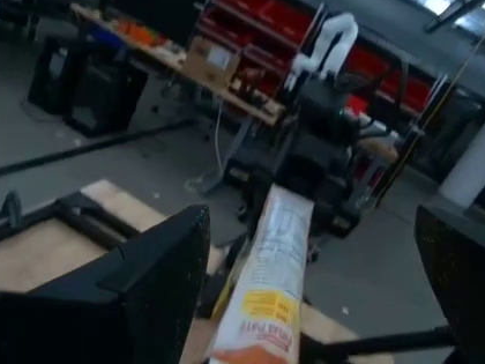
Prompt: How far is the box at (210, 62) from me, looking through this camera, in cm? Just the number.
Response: 273.0

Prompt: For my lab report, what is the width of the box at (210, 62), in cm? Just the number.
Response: 35.4

